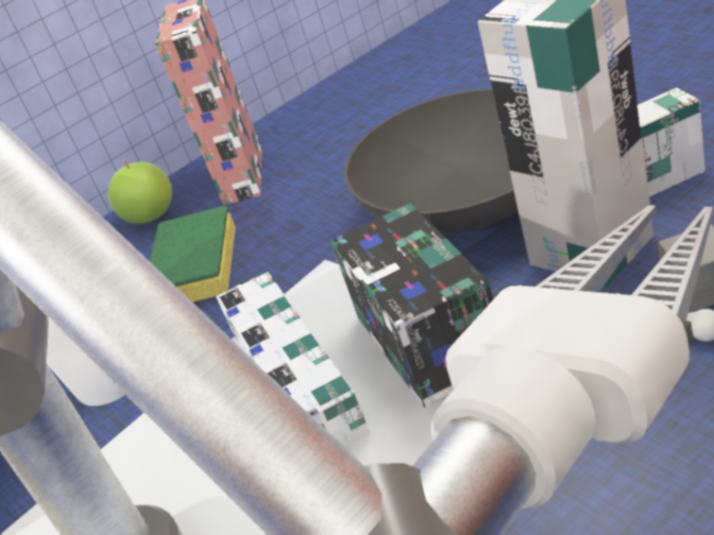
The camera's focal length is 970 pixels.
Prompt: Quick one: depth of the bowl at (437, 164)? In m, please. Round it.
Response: 0.89 metres

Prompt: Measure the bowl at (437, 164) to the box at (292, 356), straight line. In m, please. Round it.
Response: 0.29 metres

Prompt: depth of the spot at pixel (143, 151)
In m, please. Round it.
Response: 1.11 metres

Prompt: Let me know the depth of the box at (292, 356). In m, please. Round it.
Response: 0.68 metres

